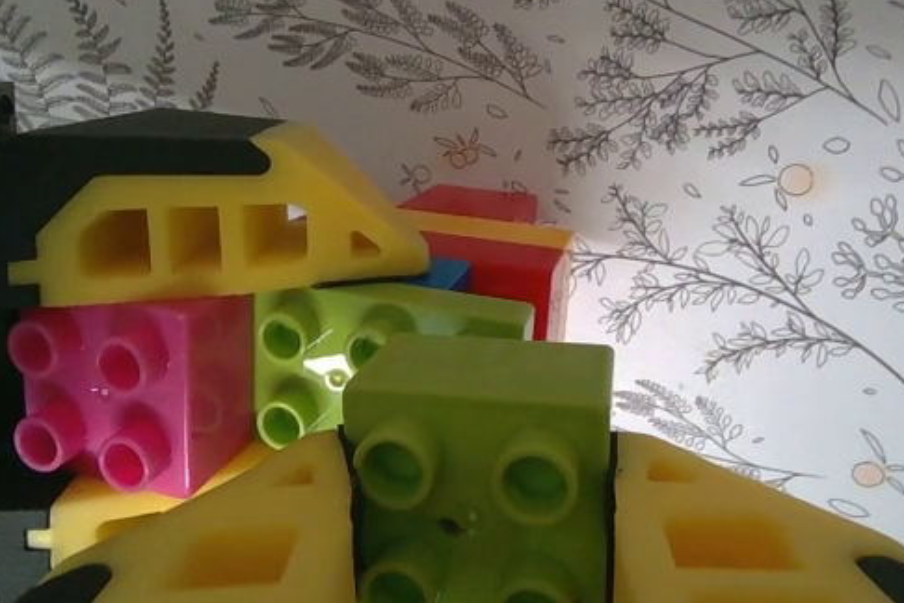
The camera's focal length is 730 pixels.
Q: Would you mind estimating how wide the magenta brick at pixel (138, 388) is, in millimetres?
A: 35 mm.
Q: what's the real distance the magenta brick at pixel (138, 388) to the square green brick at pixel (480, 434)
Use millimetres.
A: 57 mm.
